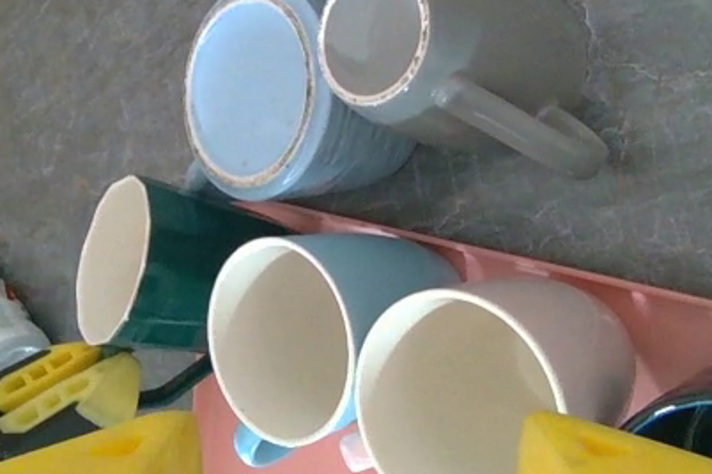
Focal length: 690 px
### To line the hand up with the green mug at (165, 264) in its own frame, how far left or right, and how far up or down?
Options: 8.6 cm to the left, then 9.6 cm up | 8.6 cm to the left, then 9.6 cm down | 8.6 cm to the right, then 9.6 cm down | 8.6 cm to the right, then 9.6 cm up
8.6 cm to the left, then 9.6 cm down

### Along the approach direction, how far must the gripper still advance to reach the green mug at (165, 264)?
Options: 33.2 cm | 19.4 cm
19.4 cm

